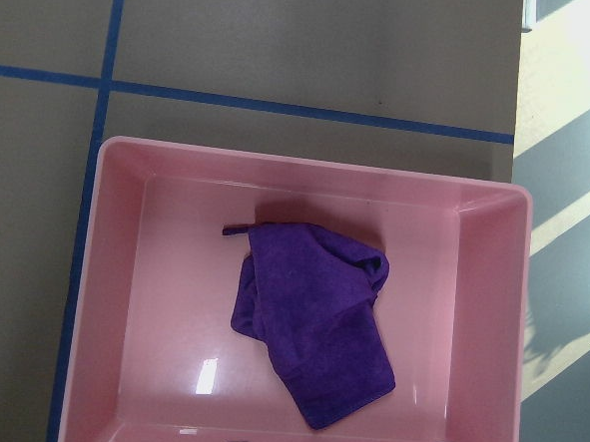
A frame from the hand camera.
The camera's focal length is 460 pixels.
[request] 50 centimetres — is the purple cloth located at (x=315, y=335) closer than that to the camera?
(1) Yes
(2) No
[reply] (1)
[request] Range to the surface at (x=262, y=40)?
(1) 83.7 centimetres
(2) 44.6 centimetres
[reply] (2)
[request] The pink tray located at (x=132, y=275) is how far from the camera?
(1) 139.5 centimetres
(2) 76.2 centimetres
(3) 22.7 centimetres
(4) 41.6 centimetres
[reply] (4)
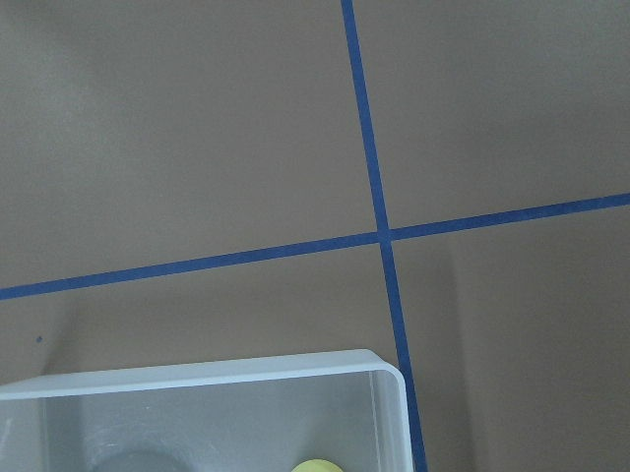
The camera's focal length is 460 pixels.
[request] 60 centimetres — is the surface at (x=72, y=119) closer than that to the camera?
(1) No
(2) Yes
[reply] (2)
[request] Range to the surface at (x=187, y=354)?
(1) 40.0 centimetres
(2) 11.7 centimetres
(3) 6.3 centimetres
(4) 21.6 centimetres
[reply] (1)
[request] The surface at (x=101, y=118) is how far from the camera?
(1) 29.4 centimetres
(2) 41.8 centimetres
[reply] (2)
